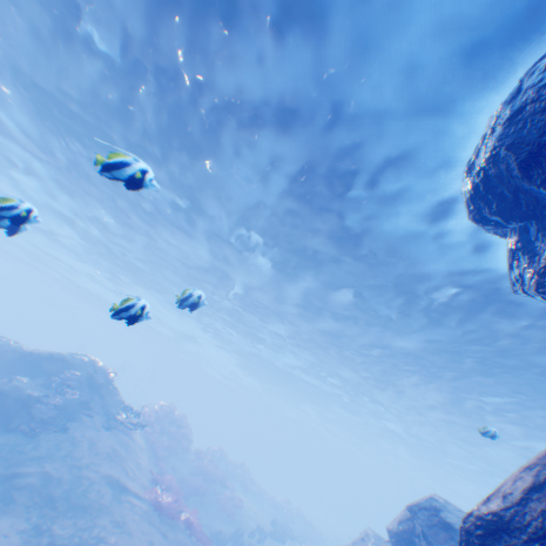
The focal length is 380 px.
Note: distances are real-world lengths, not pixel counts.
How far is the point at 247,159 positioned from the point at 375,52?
19.9 ft

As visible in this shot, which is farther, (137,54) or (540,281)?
(137,54)

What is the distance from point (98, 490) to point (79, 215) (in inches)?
771

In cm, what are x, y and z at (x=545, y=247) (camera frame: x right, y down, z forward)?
(398, -36, 533)

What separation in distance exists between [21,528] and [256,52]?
1460cm

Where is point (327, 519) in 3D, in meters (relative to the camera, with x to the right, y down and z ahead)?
(8.21, 37.38, 53.75)

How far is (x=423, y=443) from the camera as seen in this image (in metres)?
40.1

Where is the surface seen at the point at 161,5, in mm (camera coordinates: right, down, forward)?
(-2816, -6789, 10326)

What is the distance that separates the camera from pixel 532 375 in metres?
17.0

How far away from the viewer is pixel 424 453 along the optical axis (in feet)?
147

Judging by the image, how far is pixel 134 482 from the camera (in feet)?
50.5

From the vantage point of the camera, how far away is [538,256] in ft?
17.9

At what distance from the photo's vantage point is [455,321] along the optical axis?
16.2 meters

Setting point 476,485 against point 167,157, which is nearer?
point 167,157

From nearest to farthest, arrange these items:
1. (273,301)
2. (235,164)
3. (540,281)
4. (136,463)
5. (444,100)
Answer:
(540,281) → (444,100) → (235,164) → (136,463) → (273,301)

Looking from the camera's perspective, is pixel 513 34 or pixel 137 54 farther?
pixel 137 54

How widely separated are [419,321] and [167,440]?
17.2 m

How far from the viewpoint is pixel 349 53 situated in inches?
353

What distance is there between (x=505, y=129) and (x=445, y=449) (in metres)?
41.4

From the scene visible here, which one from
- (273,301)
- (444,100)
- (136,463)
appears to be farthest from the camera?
(273,301)

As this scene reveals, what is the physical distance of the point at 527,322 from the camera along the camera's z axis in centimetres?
1391

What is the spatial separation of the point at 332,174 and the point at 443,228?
3.97 meters

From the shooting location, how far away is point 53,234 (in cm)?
3472
